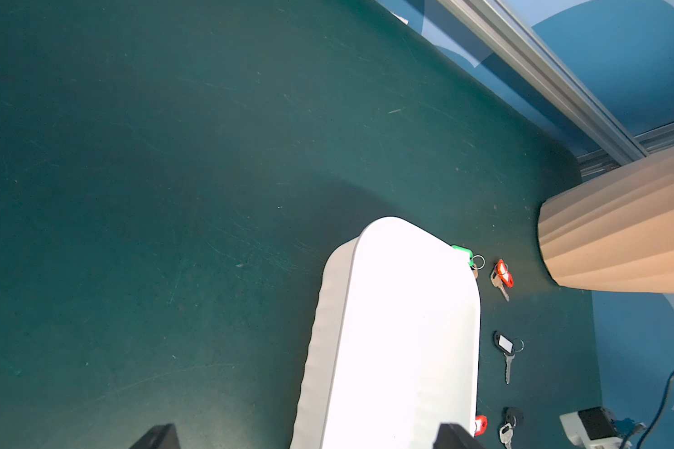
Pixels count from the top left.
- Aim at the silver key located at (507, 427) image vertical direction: Down.
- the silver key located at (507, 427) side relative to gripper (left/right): Right.
